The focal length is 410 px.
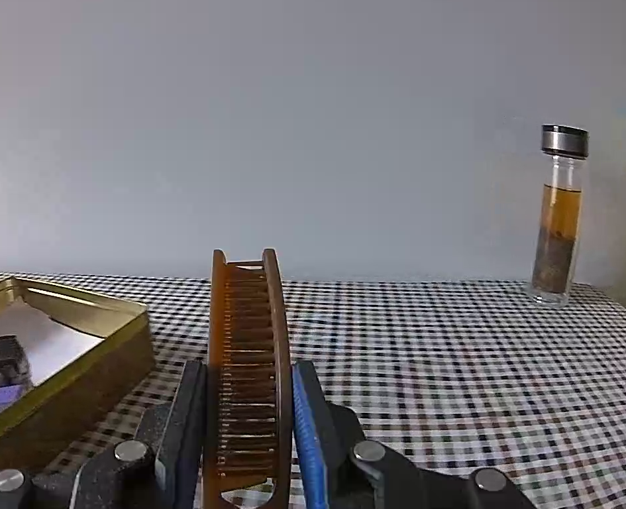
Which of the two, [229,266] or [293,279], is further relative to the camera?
[293,279]

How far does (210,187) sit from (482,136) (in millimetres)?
345

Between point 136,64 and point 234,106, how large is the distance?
5.57 inches

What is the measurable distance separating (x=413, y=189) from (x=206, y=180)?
252mm

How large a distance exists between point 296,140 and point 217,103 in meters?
0.104

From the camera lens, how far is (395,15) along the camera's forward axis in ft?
1.388

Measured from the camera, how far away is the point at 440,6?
418 millimetres

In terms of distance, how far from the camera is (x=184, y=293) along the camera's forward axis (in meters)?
0.455

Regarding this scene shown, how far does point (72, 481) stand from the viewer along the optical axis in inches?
2.53

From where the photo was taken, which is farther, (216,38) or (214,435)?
(216,38)

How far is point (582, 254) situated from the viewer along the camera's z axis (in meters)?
0.501

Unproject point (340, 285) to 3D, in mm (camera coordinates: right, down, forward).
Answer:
(33, 37, 495)

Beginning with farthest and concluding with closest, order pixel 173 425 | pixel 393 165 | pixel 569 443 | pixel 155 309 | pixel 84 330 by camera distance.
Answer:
pixel 393 165, pixel 155 309, pixel 84 330, pixel 569 443, pixel 173 425

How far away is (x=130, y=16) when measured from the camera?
419mm

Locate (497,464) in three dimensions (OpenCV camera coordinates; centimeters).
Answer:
(11.9, 12.6, 20.9)

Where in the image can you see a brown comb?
(248, 375)

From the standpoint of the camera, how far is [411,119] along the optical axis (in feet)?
1.506

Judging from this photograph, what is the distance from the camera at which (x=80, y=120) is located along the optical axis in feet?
1.503
